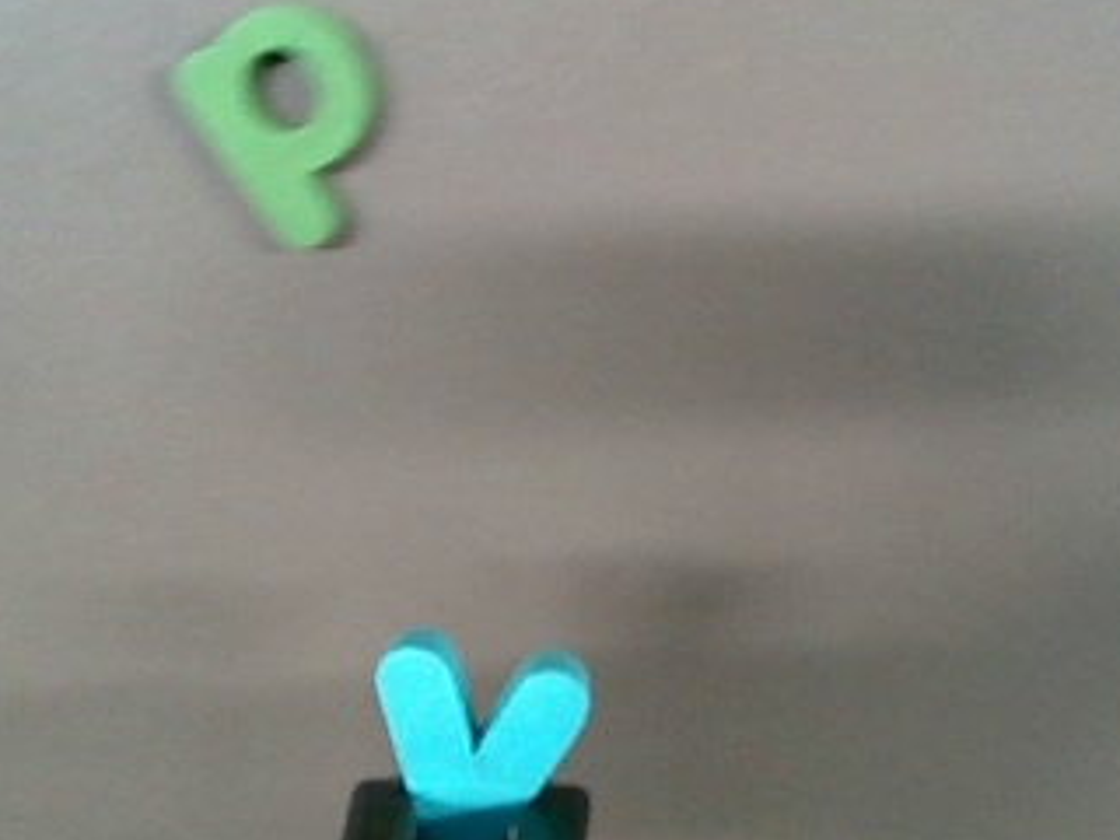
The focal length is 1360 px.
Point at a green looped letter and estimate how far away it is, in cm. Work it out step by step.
Position in the image: (271, 159)
Endpoints: (229, 170), (372, 69)
Apparent size = sqrt((372 - 229)**2 + (170 - 69)**2) = 175 px
Real size ~ 2.5 cm
Depth = focal length * real size / apparent size = 1360 * 2.5 / 175 = 19.4 cm
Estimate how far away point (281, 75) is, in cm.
20.0
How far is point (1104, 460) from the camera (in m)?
0.219
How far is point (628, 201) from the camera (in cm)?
20.8
